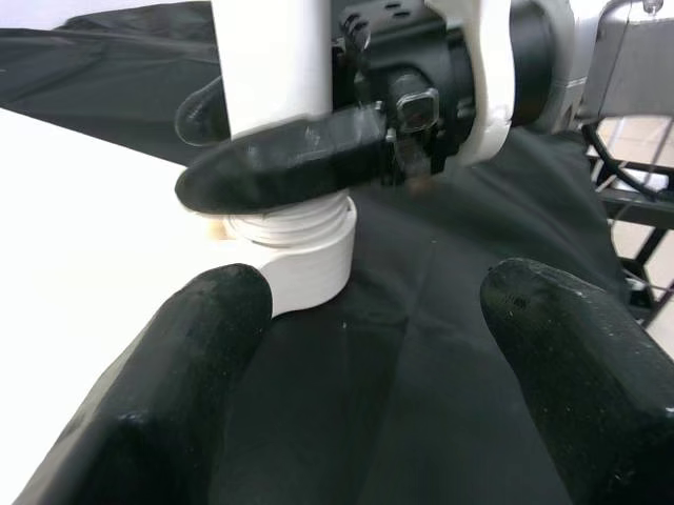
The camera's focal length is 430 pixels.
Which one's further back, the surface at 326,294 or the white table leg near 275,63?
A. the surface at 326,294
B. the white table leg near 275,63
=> A.
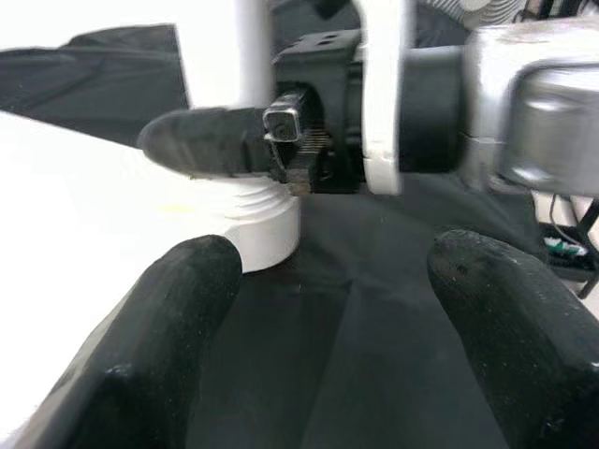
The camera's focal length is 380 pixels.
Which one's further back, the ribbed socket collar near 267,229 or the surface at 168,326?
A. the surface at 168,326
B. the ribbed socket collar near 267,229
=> B.
